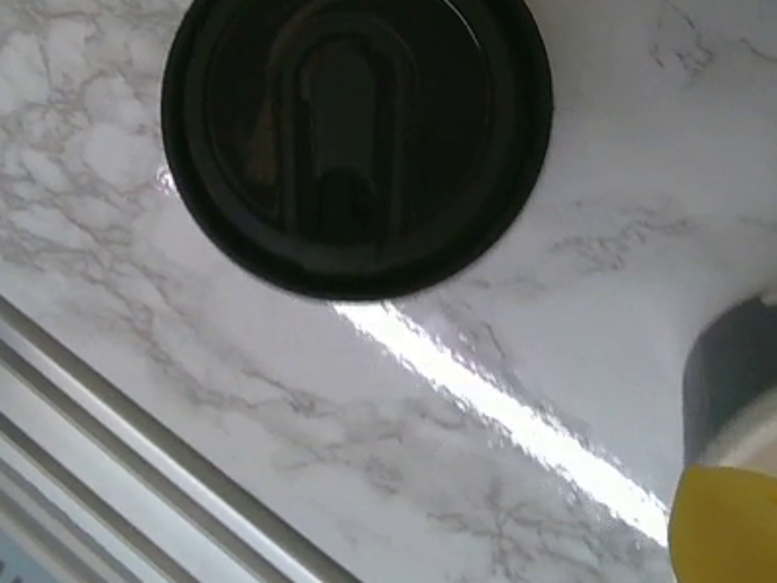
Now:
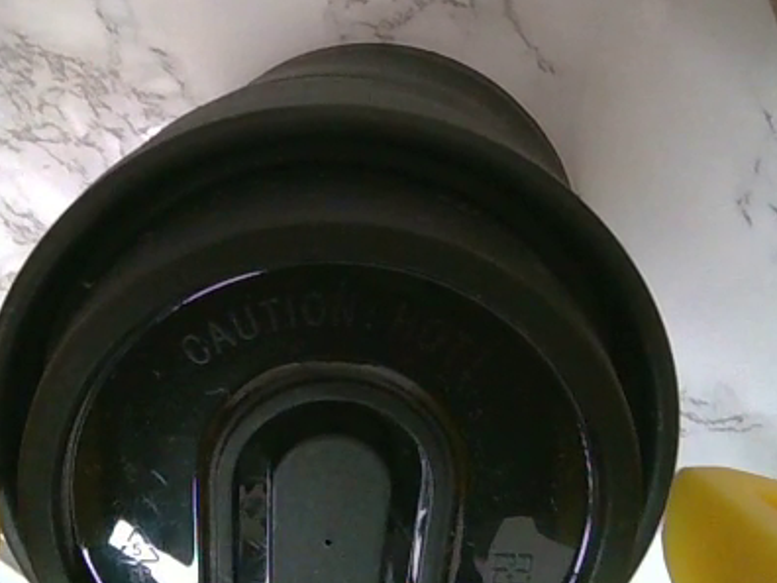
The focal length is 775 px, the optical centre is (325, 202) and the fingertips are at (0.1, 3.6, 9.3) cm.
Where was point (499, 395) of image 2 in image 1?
[433, 32]
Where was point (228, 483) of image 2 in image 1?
[294, 91]
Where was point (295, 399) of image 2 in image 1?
[322, 31]
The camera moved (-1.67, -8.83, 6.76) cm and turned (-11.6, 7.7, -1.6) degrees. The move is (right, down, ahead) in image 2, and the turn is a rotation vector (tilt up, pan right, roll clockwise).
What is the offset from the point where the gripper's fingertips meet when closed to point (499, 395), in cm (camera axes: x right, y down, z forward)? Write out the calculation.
Match in image 1: (433, 32)
Lens distortion: small
Without the rotation = (433, 32) rotated by (11.6, -7.7, 1.6) degrees = (339, -138)
Parallax in y = -138 − 395 = -533 px
Pixels from centre = -138 − 202 = -340 px
Depth = (focal length × move down − pixels from centre × move ahead) ÷ parallax = (775 × (-8.83) − (-340) × 6.76) ÷ (-533) = (-6843.25 − (-2298.4)) ÷ (-533) = -4544.85 ÷ (-533) = 8.5 cm
Right of the camera = (x − centre x) × depth ÷ focal length = (499 − 325) × 8.5 ÷ 775 = 1.9 cm
Down from the camera = (y − centre y) × depth ÷ focal length = (395 − 202) × 8.5 ÷ 775 = 2.1 cm
From the fingertips = (right, down, depth) − fingertips = (1.9, 2.1, 8.5) − (0.1, 3.6, 9.3) = (1.8, -1.5, -0.8) cm
Is that point where the fingertips would close? maybe
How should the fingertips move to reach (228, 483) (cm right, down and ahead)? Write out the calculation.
Match in image 1: (294, 91)
Lens distortion: small
Without the rotation = (294, 91) rotated by (11.6, -7.7, 1.6) degrees = (189, -82)
Parallax in y = -82 − 483 = -565 px
Pixels from centre = -82 − 202 = -284 px
Depth = (focal length × move down − pixels from centre × move ahead) ÷ parallax = (775 × (-8.83) − (-284) × 6.76) ÷ (-565) = (-6843.25 − (-1919.84)) ÷ (-565) = -4923.41 ÷ (-565) = 8.7 cm
Right of the camera = (x − centre x) × depth ÷ focal length = (228 − 325) × 8.7 ÷ 775 = -1.1 cm
Down from the camera = (y − centre y) × depth ÷ focal length = (483 − 202) × 8.7 ÷ 775 = 3.2 cm
From the fingertips = (right, down, depth) − fingertips = (-1.1, 3.2, 8.7) − (0.1, 3.6, 9.3) = (-1.2, -0.4, -0.6) cm
Is that point where the fingertips would close? yes
